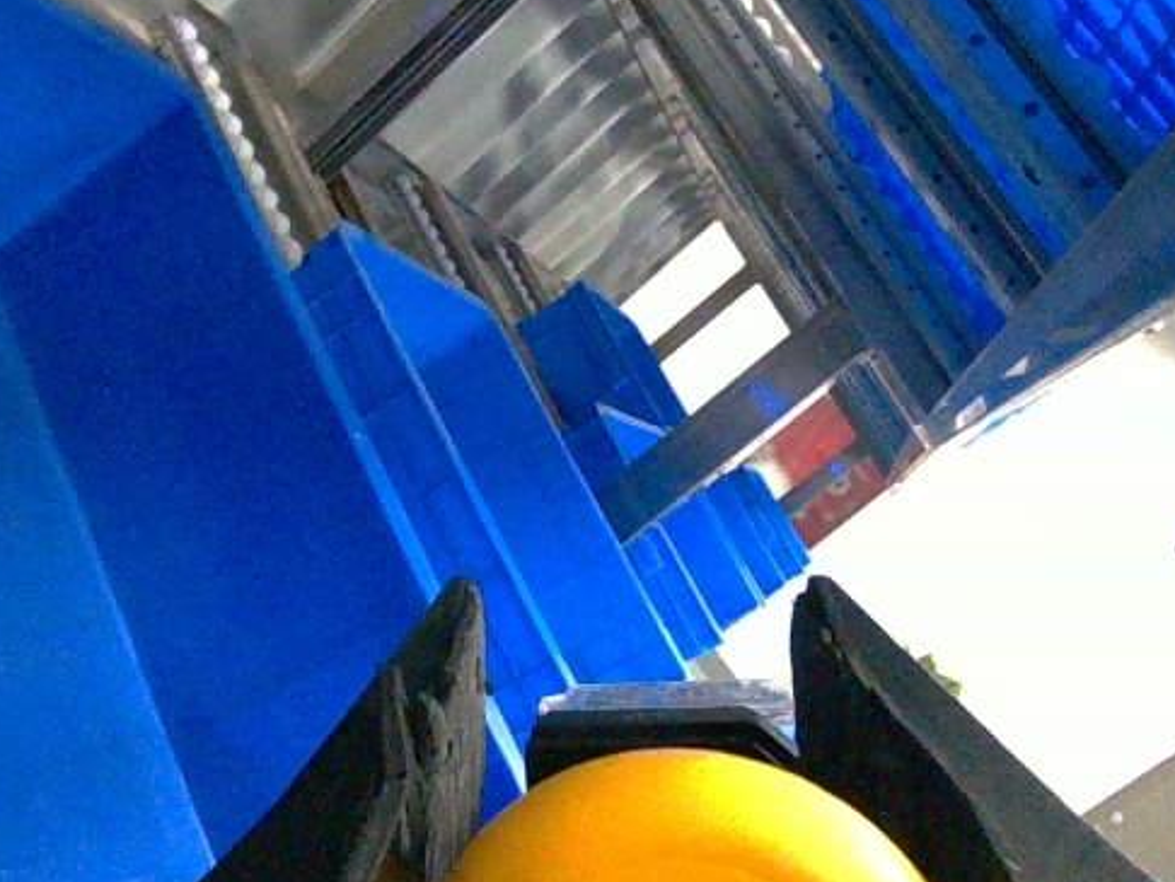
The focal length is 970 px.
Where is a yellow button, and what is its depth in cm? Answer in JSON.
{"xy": [702, 871], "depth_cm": 6.3}
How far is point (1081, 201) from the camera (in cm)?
36.7
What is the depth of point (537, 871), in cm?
6.6
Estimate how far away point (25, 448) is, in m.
0.537
